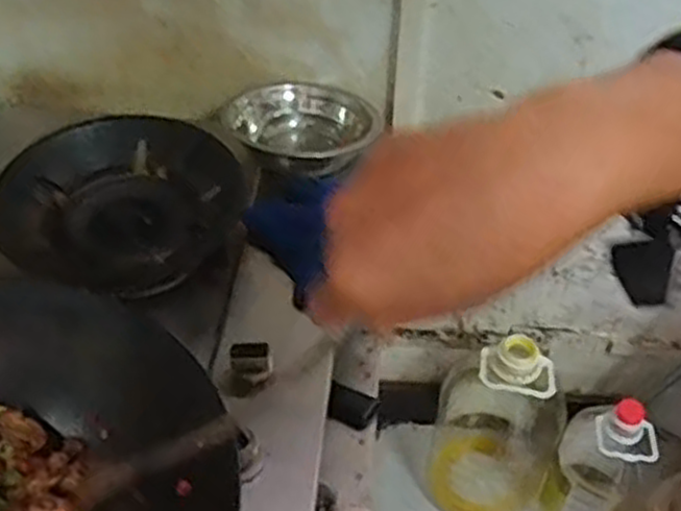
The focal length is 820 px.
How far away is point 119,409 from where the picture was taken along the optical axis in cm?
70.0

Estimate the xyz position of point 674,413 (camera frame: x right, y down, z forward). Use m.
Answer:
(0.565, 0.268, 1.350)

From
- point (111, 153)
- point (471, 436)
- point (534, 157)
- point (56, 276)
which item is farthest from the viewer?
point (471, 436)

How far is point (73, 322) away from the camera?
0.69 m

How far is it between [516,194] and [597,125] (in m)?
0.04

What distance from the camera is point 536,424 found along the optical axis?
1338mm

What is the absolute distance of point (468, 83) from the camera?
1085 mm

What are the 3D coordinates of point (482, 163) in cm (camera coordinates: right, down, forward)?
(5.2, -3.4, 29.9)

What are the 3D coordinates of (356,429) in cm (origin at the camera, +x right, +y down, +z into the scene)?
(1.8, 19.6, 92.6)

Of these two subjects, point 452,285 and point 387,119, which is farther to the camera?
point 387,119

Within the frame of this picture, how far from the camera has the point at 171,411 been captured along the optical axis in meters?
0.69

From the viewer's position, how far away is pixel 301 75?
3.685 feet

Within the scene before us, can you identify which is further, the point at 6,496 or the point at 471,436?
the point at 471,436

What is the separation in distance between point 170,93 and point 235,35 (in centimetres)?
14.1

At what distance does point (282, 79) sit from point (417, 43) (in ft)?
0.63

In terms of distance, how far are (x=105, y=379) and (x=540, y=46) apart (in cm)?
67.2

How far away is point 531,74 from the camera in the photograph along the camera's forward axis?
106.1 cm

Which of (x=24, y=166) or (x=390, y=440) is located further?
(x=390, y=440)

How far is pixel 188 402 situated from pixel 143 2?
1.965 feet

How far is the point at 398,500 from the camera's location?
153.1 centimetres

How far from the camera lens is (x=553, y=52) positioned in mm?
1032

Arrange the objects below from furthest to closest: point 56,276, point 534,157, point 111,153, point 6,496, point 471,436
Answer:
point 471,436 > point 111,153 > point 56,276 > point 6,496 > point 534,157

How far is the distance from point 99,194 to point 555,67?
0.58 meters
